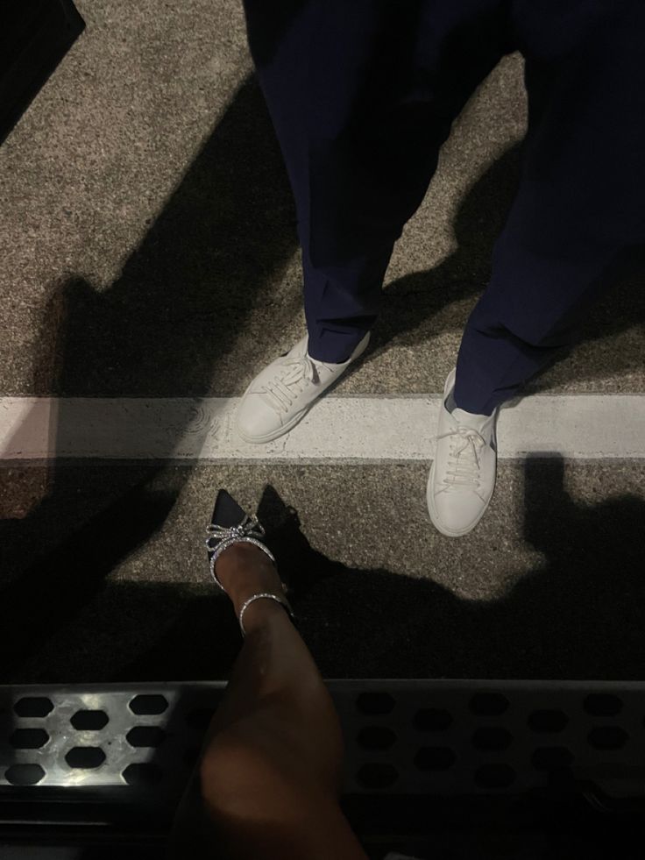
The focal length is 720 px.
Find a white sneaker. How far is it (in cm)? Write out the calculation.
Position in the image: (461, 468)
Edges: (454, 372), (456, 536)
Size in pixels = sqrt((456 - 454)^2 + (536 - 372)^2) = 164 px
Actual size: about 25.6 cm
Distance from the camera = focal length * actual size / size in pixels = 720 * 25.6 / 164 = 112.4 cm
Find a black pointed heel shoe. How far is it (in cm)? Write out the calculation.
Position in the image: (232, 534)
Edges: (218, 493), (294, 621)
Size in pixels = sqrt((294 - 218)^2 + (621 - 493)^2) = 149 px
Actual size: about 22.6 cm
Distance from the camera = focal length * actual size / size in pixels = 720 * 22.6 / 149 = 109.2 cm
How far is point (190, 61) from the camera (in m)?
1.315
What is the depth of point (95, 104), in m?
1.302
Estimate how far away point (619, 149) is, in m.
0.631
